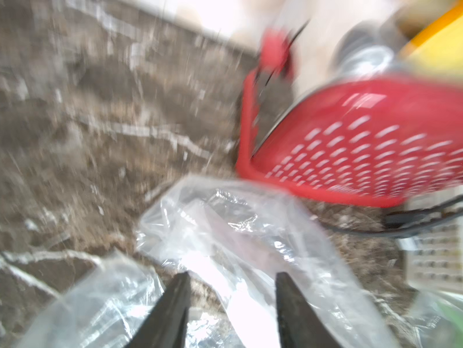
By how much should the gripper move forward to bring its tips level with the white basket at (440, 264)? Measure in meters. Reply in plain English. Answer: The axial distance from the jaws to the white basket at (440, 264) is 0.108 m.
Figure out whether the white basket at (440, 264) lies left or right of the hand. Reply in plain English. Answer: Relative to the end effector, the white basket at (440, 264) falls on the right.
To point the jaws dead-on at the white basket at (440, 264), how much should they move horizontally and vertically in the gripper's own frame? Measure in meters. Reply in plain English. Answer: The sideways and vertical offset from the gripper's axis to the white basket at (440, 264) is 0.265 m right and 0.118 m down.
